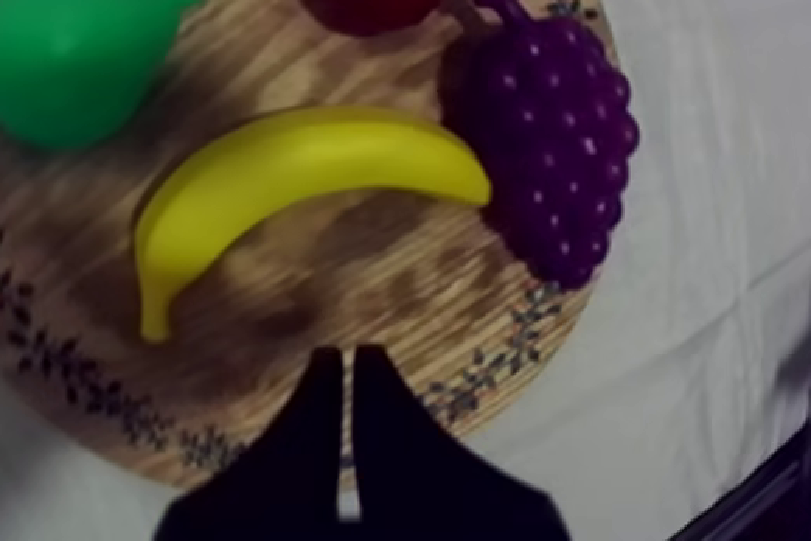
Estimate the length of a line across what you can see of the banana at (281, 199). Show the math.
Actual span ≈ 12.9 cm
Edges: (137, 261), (445, 130)
Apparent span = √((445 - 137)² + (261 - 130)²) = 335 px
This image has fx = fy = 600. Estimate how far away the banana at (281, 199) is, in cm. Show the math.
Depth = focal length · actual span / apparent span = 600 · 12.9 / 335 = 23.1 cm
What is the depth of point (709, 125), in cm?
31.4
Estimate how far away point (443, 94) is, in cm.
26.4
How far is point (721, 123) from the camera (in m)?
0.317
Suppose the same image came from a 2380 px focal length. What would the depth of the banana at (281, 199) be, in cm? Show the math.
Depth = focal length · actual span / apparent span = 2380 · 12.9 / 335 = 91.6 cm
